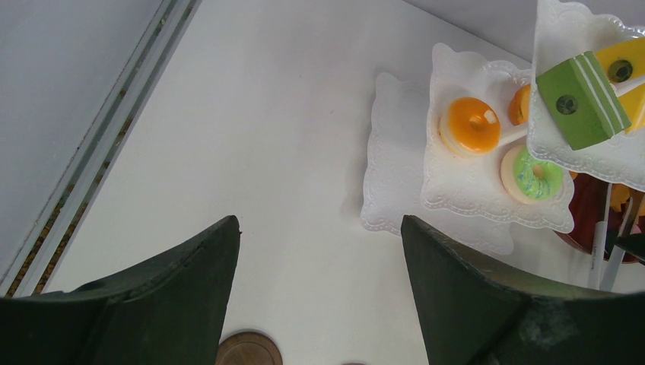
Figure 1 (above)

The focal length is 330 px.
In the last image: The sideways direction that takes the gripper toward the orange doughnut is right.
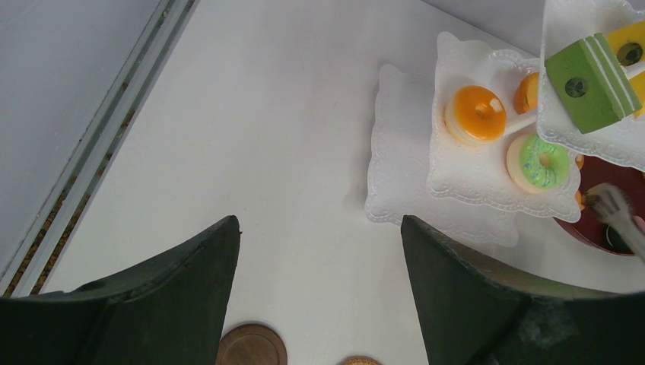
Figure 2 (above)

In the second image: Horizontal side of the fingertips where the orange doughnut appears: right
